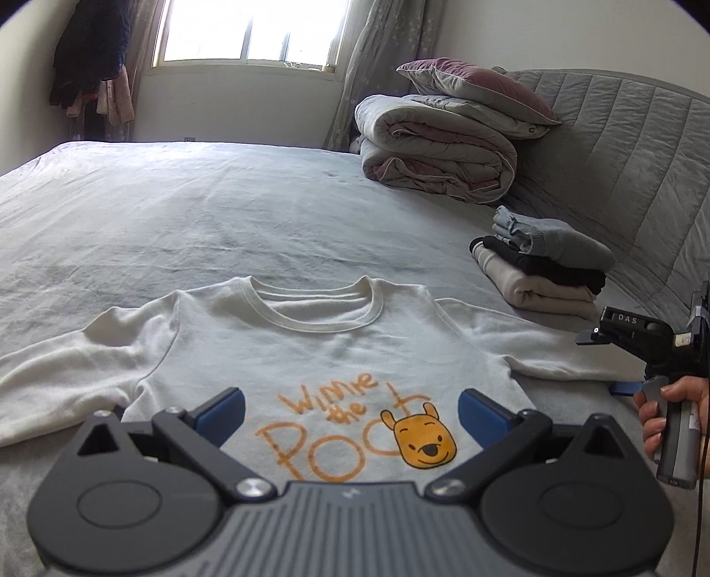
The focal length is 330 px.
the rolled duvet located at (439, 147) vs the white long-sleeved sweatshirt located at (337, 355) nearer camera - the white long-sleeved sweatshirt
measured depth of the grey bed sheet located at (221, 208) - 54.0 centimeters
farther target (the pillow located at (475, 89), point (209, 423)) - the pillow located at (475, 89)
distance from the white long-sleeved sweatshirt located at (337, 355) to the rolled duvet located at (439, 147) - 85.9 centimeters
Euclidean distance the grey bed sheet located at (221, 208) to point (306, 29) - 230.2 centimeters
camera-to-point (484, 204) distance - 98.1 centimeters
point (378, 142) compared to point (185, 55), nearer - point (378, 142)
